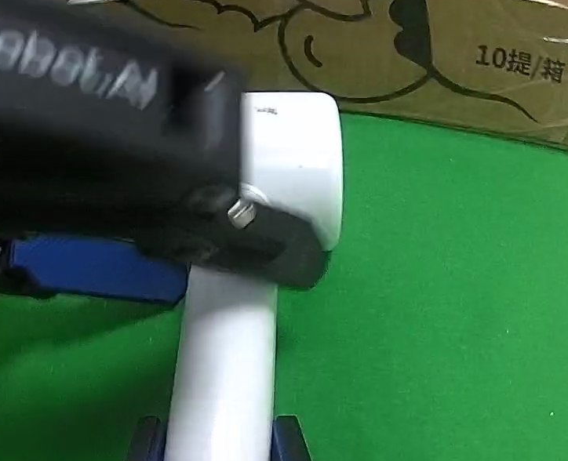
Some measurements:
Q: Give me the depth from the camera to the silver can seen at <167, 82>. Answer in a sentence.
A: I don't see a silver can.
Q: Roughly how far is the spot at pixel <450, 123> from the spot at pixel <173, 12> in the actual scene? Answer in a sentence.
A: It comes to 5.7 inches.
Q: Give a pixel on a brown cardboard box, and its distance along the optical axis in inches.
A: <453, 74>, 8.4 inches
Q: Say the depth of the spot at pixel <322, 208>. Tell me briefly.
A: 4.6 inches or so.
